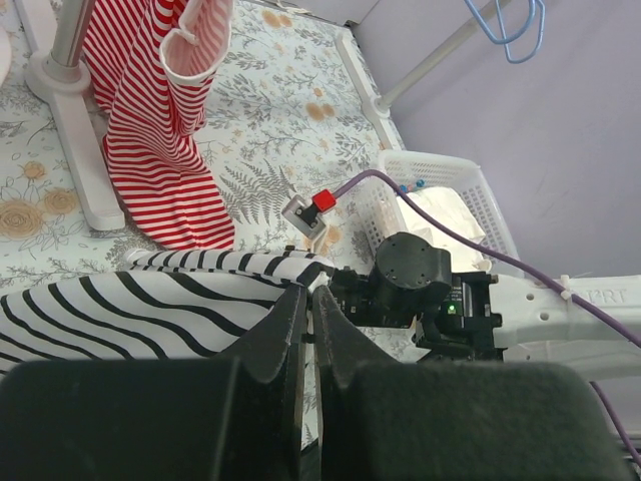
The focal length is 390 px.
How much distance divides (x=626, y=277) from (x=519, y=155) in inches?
18.28

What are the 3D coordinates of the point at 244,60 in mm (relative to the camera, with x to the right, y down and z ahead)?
(-113, -305, 649)

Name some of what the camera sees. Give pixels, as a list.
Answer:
- fabric (141, 302)

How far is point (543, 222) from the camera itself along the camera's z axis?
0.756 meters

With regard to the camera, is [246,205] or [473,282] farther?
[246,205]

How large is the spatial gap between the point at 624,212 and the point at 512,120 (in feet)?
0.840

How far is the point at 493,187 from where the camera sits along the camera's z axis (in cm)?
81.0

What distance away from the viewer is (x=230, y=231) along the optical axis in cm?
48.8

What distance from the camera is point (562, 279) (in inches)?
14.88

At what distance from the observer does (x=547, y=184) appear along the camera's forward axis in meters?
0.741

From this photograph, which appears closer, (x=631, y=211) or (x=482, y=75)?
(x=631, y=211)

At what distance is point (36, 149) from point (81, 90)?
0.081 metres

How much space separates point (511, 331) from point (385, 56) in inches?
30.21

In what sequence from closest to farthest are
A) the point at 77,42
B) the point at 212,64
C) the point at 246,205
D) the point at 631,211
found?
the point at 212,64 < the point at 77,42 < the point at 246,205 < the point at 631,211

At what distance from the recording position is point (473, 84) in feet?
2.628

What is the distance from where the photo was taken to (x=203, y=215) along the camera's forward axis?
457 millimetres

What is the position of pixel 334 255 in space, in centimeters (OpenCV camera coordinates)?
(3.3, 1.7, 61.2)

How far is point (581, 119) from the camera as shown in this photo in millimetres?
685
